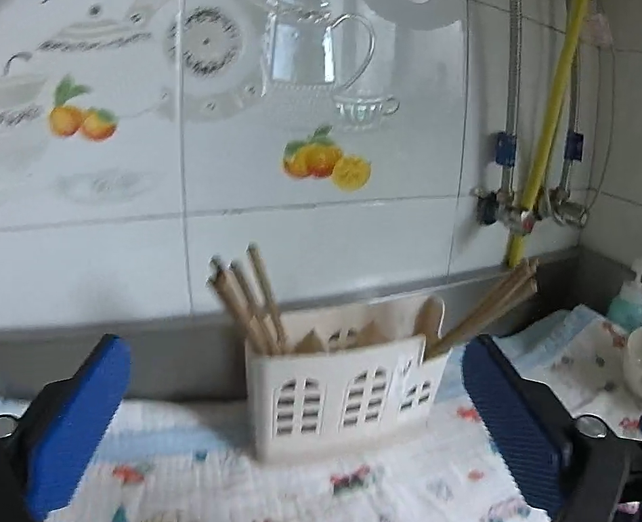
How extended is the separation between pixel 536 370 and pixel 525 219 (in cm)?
21.5

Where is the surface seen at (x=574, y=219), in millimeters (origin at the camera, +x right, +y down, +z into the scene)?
(362, -50, 514)

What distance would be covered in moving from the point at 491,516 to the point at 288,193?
1.236 feet

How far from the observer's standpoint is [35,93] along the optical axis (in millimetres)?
284

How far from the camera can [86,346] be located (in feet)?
1.21

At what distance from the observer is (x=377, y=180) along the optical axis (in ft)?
1.48

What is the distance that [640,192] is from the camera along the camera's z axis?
526 mm

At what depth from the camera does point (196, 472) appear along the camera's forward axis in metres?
0.35

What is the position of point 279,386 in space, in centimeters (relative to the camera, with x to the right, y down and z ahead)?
(-3.3, 10.2, 32.9)

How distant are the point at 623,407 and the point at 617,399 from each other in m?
0.02

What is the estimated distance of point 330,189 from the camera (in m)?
0.43

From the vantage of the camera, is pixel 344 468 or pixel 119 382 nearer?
pixel 119 382

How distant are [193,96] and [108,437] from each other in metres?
0.35

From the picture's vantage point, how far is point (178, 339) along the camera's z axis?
403mm

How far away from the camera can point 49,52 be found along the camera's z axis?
0.28 m

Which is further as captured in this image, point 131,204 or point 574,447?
point 131,204

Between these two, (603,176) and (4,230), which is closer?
(4,230)

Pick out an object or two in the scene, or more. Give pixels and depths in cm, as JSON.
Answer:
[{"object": "white plastic utensil holder", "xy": [340, 396], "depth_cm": 35.0}, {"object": "wooden spoon", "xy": [429, 318], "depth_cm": 41.7}]
